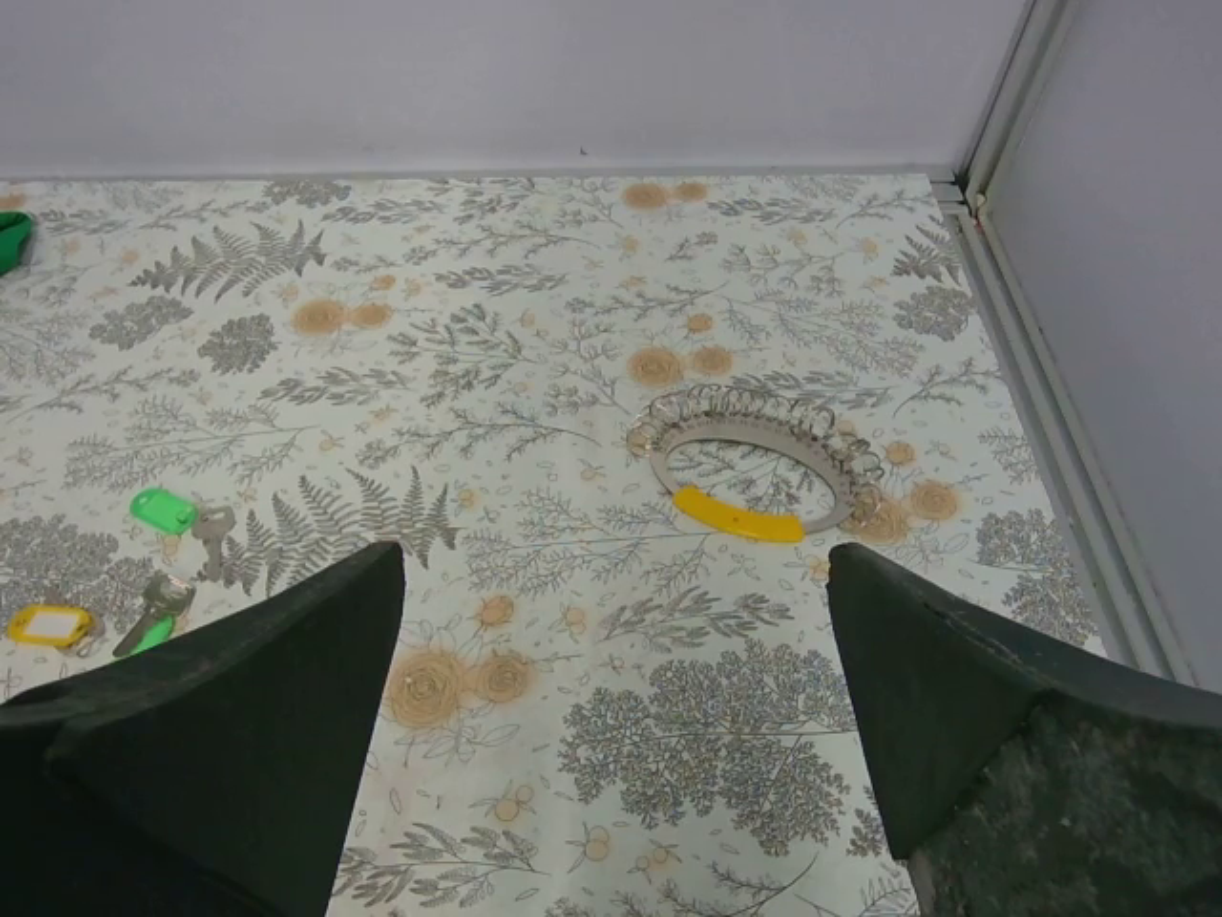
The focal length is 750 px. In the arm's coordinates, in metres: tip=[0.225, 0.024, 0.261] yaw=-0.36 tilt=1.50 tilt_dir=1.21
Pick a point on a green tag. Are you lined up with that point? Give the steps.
Green tag: pixel (155, 505)
Going straight down, the gripper lands at: (635, 818)
Error right in the picture ≈ -0.300 m
Error up in the picture ≈ 0.179 m
Picture right, in the arm's axes = (cos(yaw), sin(yaw)) = (cos(-0.36), sin(-0.36)) = (0.936, -0.352)
Picture up, in the arm's axes = (-sin(yaw), cos(yaw)) = (0.352, 0.936)
Move = error right × picture right + error up × picture up = -0.300 × (0.936, -0.352) + 0.179 × (0.352, 0.936) = (-0.218, 0.273) m
Target = tip + move = (0.225, 0.024) + (-0.218, 0.273) = (0.007, 0.297) m
Length of the move = √((-0.218)² + 0.273²) = 0.349 m
Lined up (within 0.02 m)? 0.349 ≥ 0.02, so no
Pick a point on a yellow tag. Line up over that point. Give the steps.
Yellow tag: pixel (732, 520)
Going straight down, the gripper lands at: (635, 818)
Error right in the picture ≈ 0.060 m
Error up in the picture ≈ 0.167 m
Picture right, in the arm's axes = (cos(yaw), sin(yaw)) = (cos(-0.36), sin(-0.36)) = (0.936, -0.352)
Picture up, in the arm's axes = (-sin(yaw), cos(yaw)) = (0.352, 0.936)
Move = error right × picture right + error up × picture up = 0.060 × (0.936, -0.352) + 0.167 × (0.352, 0.936) = (0.115, 0.135) m
Target = tip + move = (0.225, 0.024) + (0.115, 0.135) = (0.340, 0.159) m
Length of the move = √(0.115² + 0.135²) = 0.177 m
Lined up before moving (within 0.02 m)? 0.177 ≥ 0.02, so no
